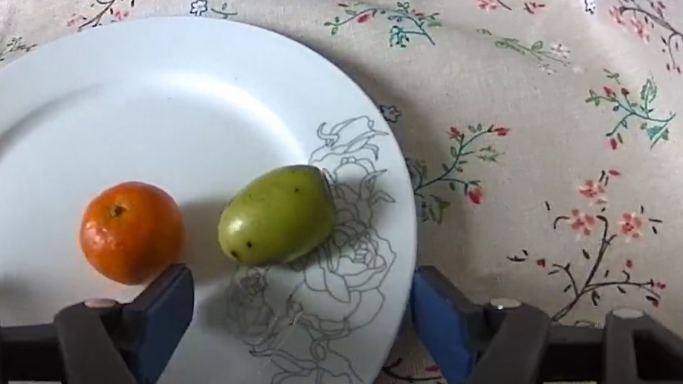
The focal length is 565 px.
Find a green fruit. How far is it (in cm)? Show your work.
Position in the image: (277, 215)
Edge pixels: (217, 237), (333, 198)
Size in pixels = √((333 − 217)² + (237 − 198)²) = 122 px
Actual size ≈ 3.6 cm
Distance = focal length × actual size ÷ size in pixels = 565 × 3.6 ÷ 122 = 16.7 cm
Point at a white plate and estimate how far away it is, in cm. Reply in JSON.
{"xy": [19, 120], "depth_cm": 21.9}
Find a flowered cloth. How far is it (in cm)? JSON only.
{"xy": [649, 120], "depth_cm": 19.9}
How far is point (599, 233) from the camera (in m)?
0.174
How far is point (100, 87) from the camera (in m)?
0.228
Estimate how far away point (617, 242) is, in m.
0.171
